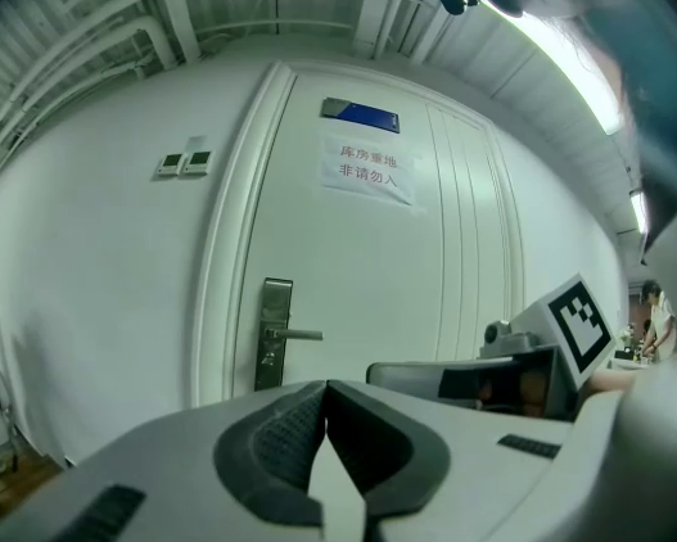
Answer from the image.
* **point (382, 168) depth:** 23 in
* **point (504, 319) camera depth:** 23 in
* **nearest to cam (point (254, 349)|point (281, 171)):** point (254, 349)
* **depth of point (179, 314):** 16 in
